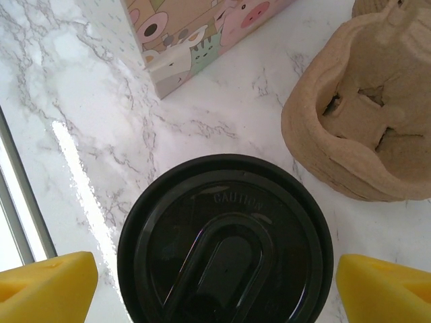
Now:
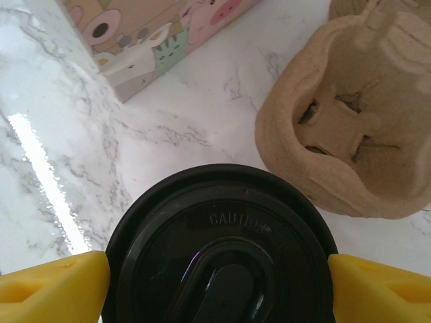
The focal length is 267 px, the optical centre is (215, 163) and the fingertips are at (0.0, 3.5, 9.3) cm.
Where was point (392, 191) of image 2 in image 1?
[414, 175]
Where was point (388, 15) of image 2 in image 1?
[409, 12]
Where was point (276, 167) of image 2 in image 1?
[301, 154]
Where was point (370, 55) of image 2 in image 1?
[392, 49]
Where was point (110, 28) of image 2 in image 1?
[158, 28]
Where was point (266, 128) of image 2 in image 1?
[291, 117]
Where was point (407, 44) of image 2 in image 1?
[428, 37]
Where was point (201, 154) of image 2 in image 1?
[230, 145]
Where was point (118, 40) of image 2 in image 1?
[163, 39]
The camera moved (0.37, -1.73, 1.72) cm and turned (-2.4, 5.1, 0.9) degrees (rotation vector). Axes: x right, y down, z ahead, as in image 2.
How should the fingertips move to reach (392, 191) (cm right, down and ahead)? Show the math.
In image 1: (414, 175)
Lens distortion: small
Corrected for the turn = (414, 175) rotated by (2.4, -5.1, -0.9) degrees = (379, 161)
Disparity in y = 161 - 191 = -30 px
Pixels from centre = 161 - 163 = -2 px
Depth = (focal length * move down - pixels from centre * move ahead) / disparity = (267 * (-1.73) - (-2) * 1.72) / (-30) = (-461.91 - (-3.44)) / (-30) = -458.47 / (-30) = 15.3 cm
Right of the camera: about 10.3 cm
Down from the camera: about 1.6 cm
From the fingertips = (right, down, depth) - fingertips = (10.3, 1.6, 15.3) - (0.0, 3.5, 9.3) = (10.3, -1.9, 6.0) cm
Between the fingers? no
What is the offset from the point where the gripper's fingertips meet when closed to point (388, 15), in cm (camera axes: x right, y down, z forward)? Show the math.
In image 1: (409, 12)
Lens distortion: small, but the shift is too small to rely on once the turn is undone
Depth by eye: about 16.4 cm
Right of the camera: about 10.7 cm
Down from the camera: about -9.3 cm
From the fingertips = (right, down, depth) - fingertips = (10.7, -9.3, 16.4) - (0.0, 3.5, 9.3) = (10.7, -12.8, 7.1) cm
Between the fingers? no
